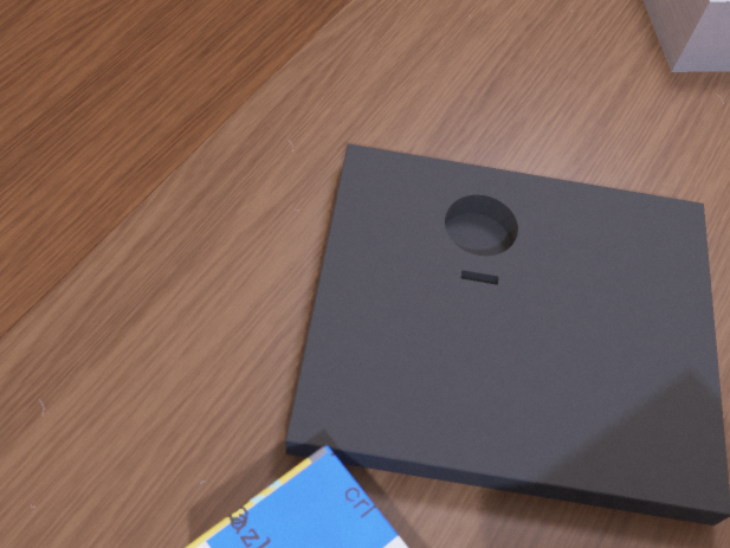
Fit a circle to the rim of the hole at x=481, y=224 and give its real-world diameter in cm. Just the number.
3.6
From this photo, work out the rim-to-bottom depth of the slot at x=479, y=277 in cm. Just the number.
0.6
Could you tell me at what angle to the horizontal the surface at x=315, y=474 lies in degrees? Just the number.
0
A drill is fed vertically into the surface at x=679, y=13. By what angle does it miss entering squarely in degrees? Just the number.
90
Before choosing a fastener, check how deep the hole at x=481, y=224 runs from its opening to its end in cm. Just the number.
1.6
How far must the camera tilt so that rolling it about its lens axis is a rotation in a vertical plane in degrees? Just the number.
58
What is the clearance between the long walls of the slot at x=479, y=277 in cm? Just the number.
0.5
